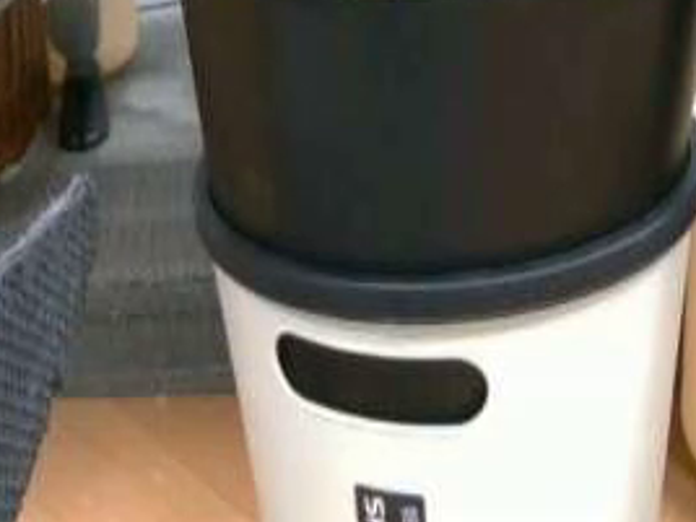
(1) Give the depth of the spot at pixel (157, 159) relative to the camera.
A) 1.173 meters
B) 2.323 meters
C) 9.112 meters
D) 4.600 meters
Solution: A
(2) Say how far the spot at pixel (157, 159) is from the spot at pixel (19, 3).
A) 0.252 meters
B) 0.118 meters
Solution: A
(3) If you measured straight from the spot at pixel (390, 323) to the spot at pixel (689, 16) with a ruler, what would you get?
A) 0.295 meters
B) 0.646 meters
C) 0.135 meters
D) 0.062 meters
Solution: C
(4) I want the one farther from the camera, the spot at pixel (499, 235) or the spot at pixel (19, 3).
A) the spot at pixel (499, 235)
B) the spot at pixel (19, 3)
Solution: B
